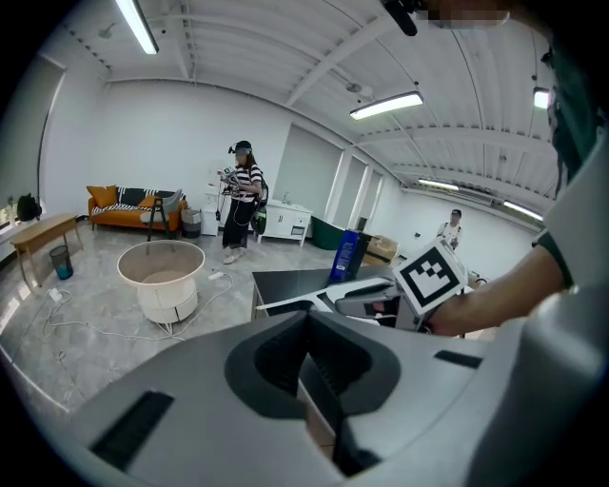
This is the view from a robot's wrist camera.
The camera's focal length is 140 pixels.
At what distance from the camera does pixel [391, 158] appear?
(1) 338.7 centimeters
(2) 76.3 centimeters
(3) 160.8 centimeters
1

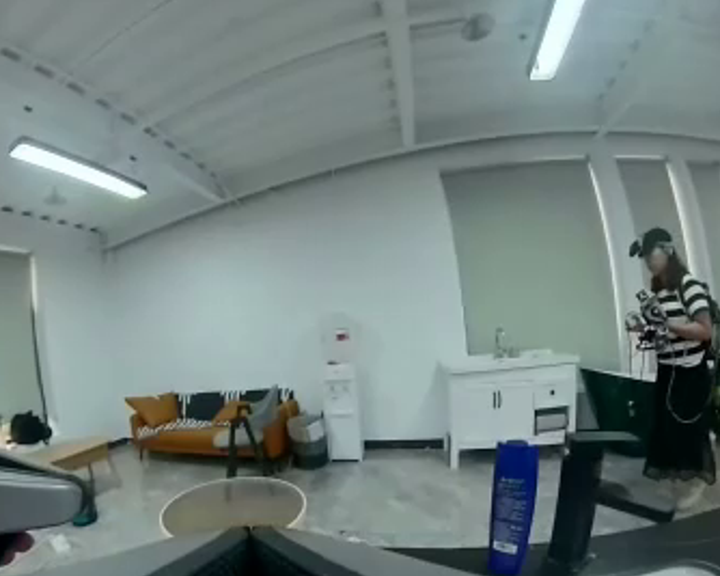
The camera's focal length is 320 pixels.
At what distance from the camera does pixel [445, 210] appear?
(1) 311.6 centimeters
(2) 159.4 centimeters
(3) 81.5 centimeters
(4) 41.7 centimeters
1

